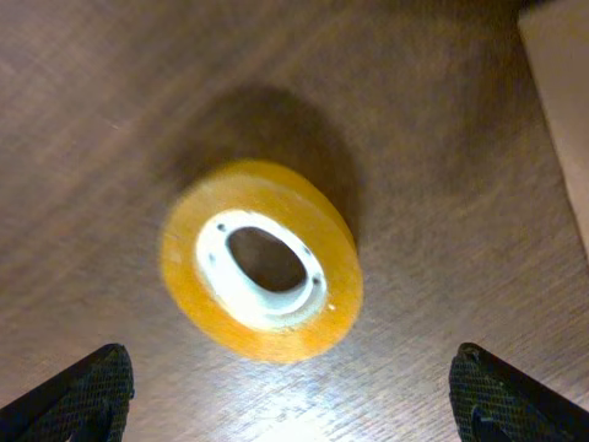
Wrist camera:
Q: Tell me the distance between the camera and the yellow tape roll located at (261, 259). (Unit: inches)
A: 5.0 in
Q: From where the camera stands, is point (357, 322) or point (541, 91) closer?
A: point (541, 91)
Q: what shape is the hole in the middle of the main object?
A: it's round, though it looks a bit oval from this angle.
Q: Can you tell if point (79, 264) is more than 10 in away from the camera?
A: no
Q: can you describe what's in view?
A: a roll of yellow-orange tape with a white core sits on a dark brown wood-look surface. two dark gripper fingertips show at the bottom corners, and part of a plain tan object is at the right edge. there's some glare on the surface near the bottom.
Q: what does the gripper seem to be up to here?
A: it looks like it may be lining up to pick something up, but it isn't holding anything yet.
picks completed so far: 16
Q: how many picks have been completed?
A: 16 picks
